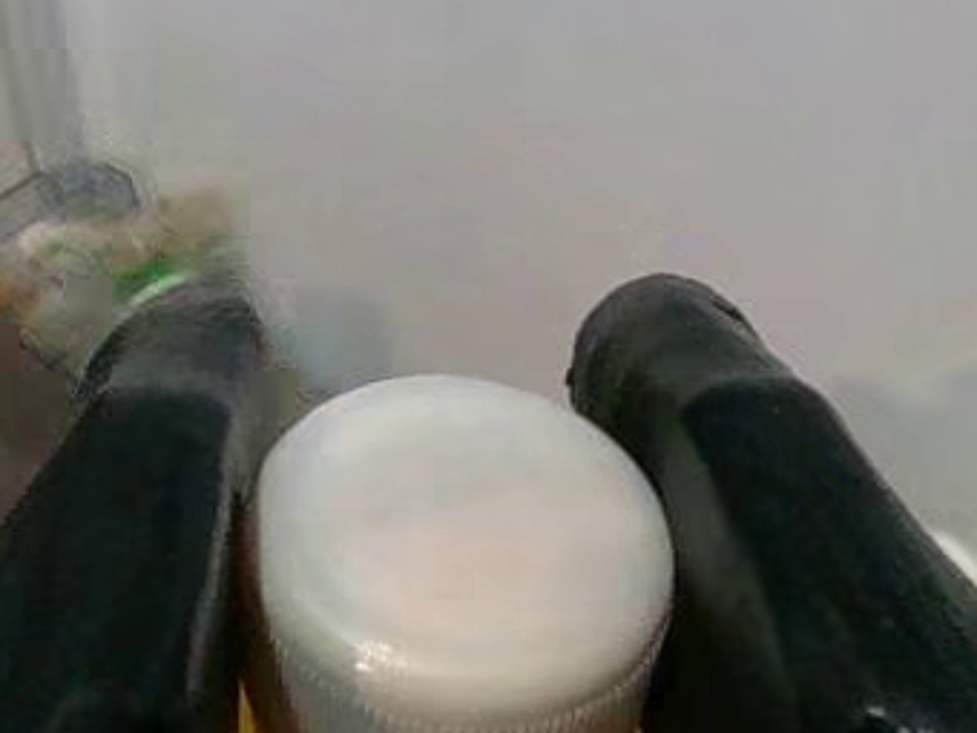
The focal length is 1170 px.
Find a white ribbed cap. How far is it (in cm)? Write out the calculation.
Position in the image: (461, 550)
Edge pixels: (265, 612), (665, 612)
Size in the image = 665 - 265 = 400 px
Actual size ≈ 2.3 cm
Distance from the camera = focal length · actual size / size in the image = 1170 · 2.3 / 400 = 6.7 cm
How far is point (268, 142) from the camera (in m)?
0.502
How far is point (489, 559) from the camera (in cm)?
7.0
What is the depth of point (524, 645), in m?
0.065
